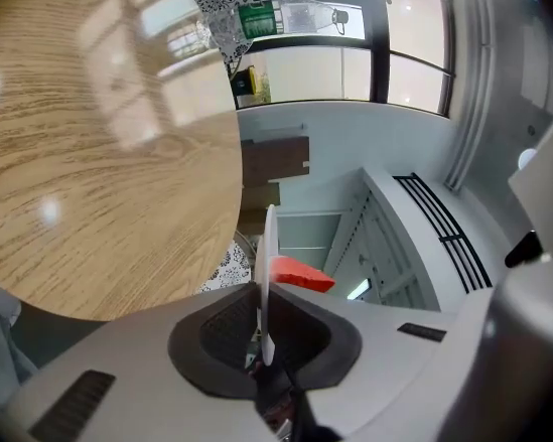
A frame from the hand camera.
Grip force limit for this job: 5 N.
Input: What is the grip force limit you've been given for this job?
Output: 5 N
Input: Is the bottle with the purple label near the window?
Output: Yes, but its label is green
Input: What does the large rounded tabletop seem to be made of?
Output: Wood, or a wood-look finish
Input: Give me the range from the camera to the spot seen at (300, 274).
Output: 0.12 m
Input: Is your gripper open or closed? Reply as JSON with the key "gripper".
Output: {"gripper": "closed"}
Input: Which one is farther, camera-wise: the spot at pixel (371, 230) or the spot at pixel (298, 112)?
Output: the spot at pixel (371, 230)
